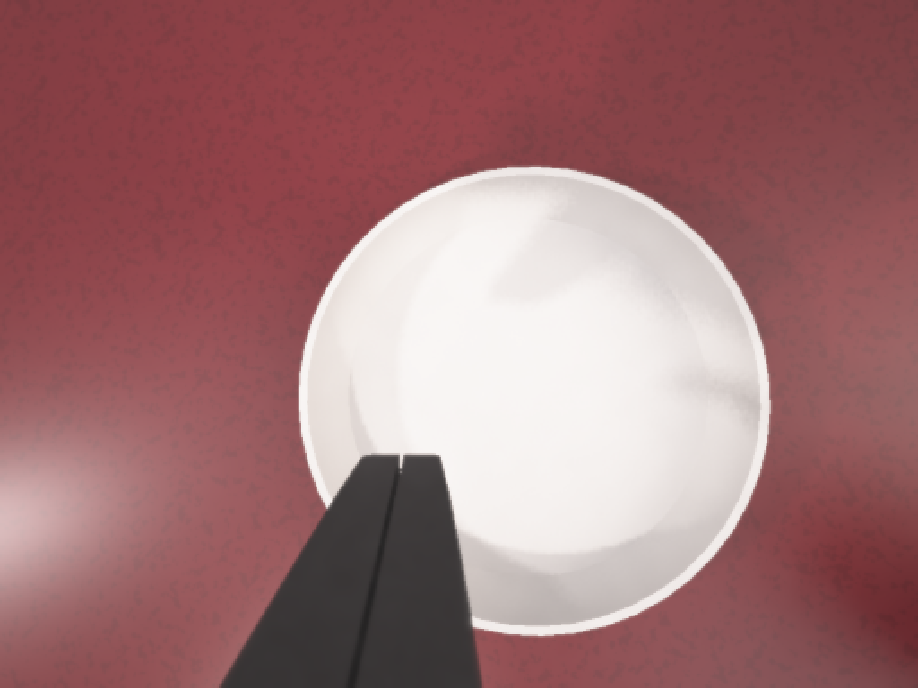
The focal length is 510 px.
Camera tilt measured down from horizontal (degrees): 82
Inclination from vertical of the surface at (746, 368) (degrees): 8
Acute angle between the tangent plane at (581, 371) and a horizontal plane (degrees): 0
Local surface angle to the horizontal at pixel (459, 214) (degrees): 63
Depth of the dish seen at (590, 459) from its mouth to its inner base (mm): 19
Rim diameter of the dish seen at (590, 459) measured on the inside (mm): 125
